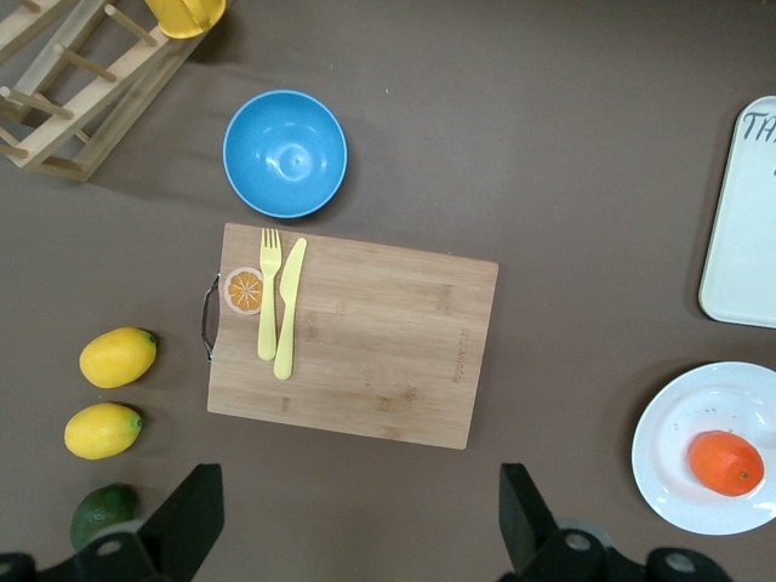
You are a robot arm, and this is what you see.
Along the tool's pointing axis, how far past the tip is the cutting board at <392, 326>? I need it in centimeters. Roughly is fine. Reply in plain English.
For the fingertips to be even with the cutting board at <392, 326>, the arm must advance 41 cm.
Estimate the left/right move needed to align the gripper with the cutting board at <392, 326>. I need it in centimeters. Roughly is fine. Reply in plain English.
Centering the tool tip on the cutting board at <392, 326> calls for a sideways translation of 1 cm to the right.
